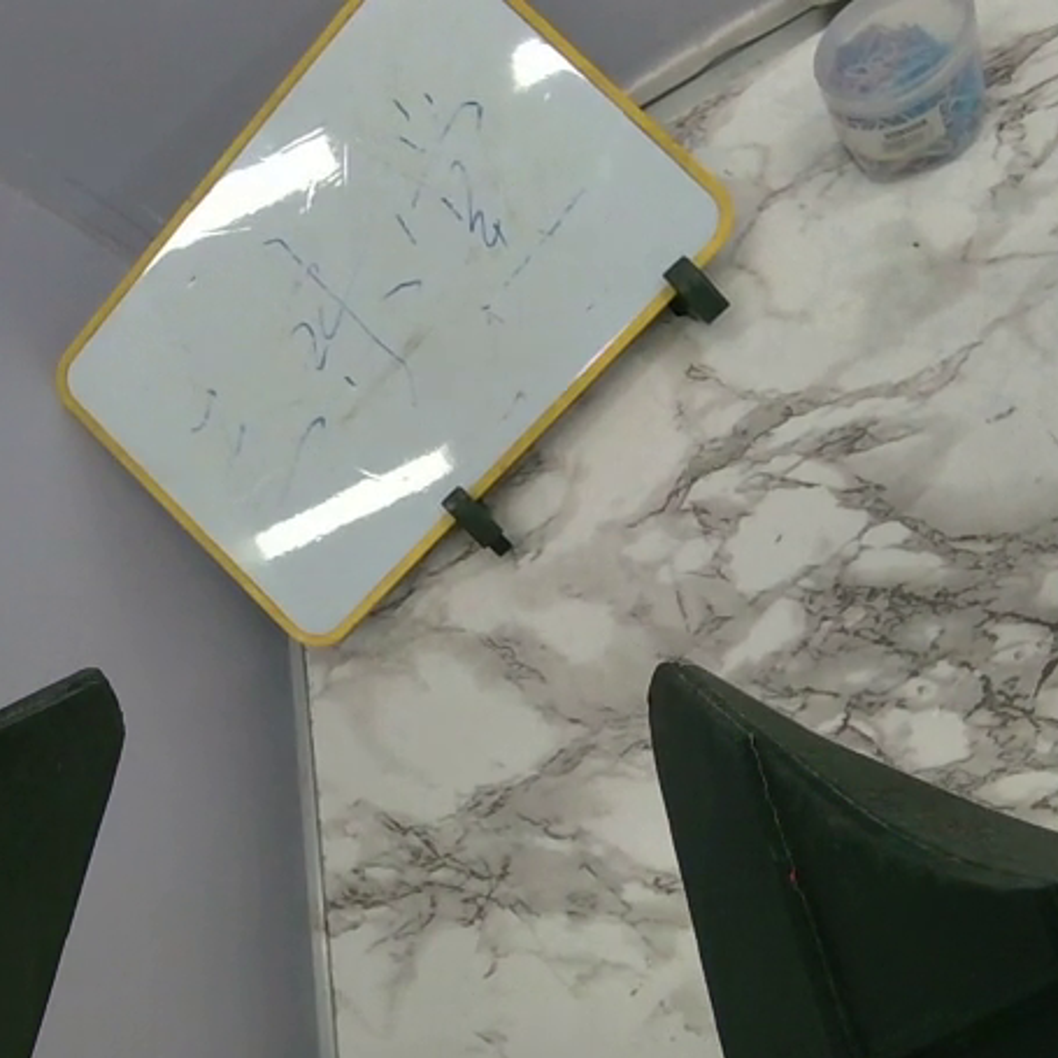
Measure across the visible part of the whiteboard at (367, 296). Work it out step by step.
Actual size ~ 29.8 cm
Edge pixels: (166, 505), (590, 68)
Apparent size = sqrt((590 - 166)**2 + (505 - 68)**2) = 609 px
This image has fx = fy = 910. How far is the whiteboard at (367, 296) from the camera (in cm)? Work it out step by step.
Depth = focal length * actual size / apparent size = 910 * 29.8 / 609 = 44.5 cm
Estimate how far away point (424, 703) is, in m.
0.464
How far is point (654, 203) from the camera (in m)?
0.419
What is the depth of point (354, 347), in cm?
45.4
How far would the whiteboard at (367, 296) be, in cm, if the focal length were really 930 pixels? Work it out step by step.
Depth = focal length * actual size / apparent size = 930 * 29.8 / 609 = 45.5 cm
